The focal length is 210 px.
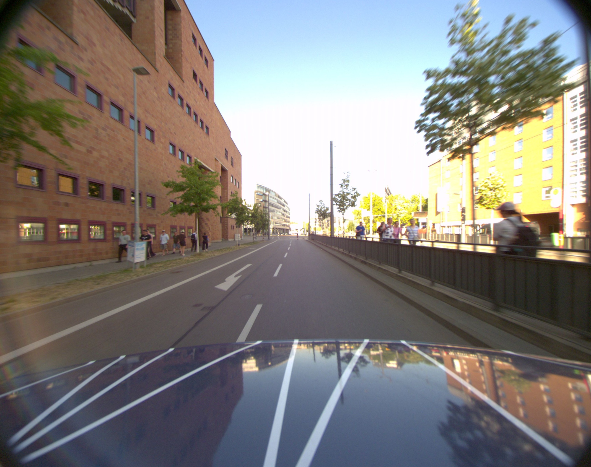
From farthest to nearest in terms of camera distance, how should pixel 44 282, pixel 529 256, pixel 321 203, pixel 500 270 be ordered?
pixel 321 203, pixel 44 282, pixel 500 270, pixel 529 256

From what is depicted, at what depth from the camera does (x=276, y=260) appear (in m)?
12.5

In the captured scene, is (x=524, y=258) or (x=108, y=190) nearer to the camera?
(x=524, y=258)

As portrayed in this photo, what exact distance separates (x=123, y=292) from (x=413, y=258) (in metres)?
8.55

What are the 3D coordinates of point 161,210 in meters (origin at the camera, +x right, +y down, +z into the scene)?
(-9.53, -1.77, 14.66)

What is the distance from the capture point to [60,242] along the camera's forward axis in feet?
28.1

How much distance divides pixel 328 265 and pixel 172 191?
43.9ft

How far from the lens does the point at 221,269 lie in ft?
33.4

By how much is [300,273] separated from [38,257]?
989cm

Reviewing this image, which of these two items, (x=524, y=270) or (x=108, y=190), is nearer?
(x=524, y=270)

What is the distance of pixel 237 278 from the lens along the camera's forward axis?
8137 mm

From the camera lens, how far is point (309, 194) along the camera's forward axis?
144ft

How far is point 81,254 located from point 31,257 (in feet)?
5.65

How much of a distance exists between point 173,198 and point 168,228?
7.89ft

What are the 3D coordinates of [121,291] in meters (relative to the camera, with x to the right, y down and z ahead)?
(-5.70, 1.80, 6.77)

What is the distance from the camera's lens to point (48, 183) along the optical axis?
809 centimetres

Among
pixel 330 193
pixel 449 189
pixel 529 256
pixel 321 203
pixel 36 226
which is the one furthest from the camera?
pixel 449 189

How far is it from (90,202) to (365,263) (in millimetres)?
12802

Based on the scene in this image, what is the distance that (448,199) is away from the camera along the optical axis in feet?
160

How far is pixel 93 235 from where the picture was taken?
10.2 metres

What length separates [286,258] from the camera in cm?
1363

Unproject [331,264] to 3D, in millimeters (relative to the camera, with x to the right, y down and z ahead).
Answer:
(1765, 1420, 10433)

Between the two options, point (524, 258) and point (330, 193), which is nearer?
point (524, 258)
